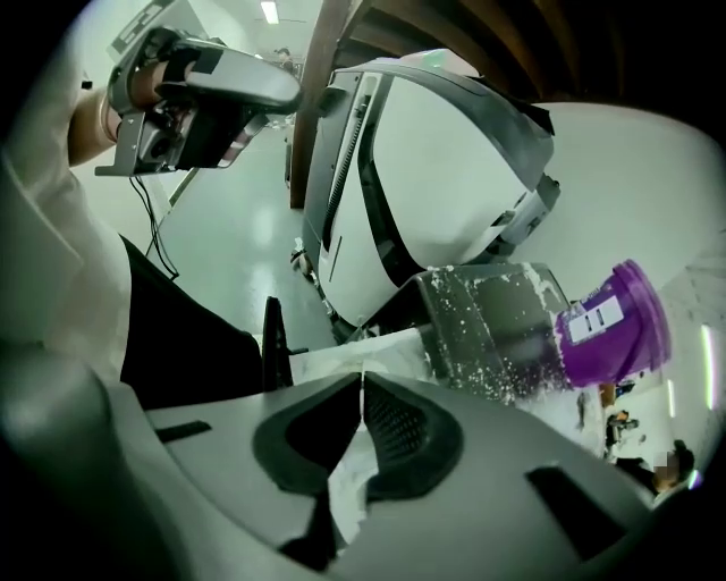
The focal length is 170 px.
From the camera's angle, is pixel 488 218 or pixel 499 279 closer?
pixel 499 279

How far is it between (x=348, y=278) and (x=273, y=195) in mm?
1372

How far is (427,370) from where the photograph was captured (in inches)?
5.70

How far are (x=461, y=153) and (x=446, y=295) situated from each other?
0.839ft

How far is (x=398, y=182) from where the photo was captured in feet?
1.021

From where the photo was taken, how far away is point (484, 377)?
0.106 meters

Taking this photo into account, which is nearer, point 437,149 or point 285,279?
point 437,149

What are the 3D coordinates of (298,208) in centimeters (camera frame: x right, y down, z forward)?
(-54.9, -69.1, 135.6)

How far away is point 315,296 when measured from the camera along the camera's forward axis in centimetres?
103.7

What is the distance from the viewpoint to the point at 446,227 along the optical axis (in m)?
0.316

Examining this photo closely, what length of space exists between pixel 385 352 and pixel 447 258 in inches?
13.29

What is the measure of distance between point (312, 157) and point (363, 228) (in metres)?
0.425

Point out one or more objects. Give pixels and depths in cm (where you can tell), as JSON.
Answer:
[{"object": "tub", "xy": [614, 325]}, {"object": "table", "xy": [488, 330], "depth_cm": 13.2}]

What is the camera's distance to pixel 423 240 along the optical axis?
35.2 cm

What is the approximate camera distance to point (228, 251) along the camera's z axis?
1029 mm

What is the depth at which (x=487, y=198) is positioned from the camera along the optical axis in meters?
0.255

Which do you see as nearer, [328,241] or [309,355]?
[309,355]

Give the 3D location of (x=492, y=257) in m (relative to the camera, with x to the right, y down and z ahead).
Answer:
(0.776, -0.184, 0.866)
